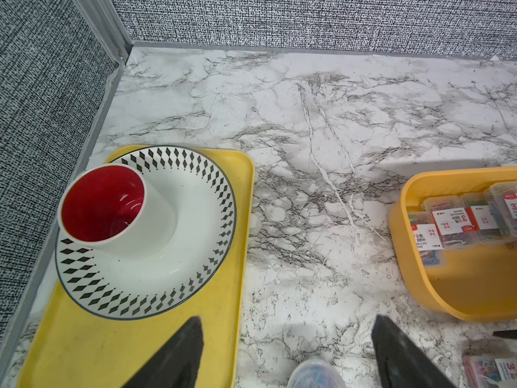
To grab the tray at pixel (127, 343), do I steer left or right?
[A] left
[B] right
A
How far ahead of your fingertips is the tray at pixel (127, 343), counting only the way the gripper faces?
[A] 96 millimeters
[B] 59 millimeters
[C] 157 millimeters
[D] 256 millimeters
A
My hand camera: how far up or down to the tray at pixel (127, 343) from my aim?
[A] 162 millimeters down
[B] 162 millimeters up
A
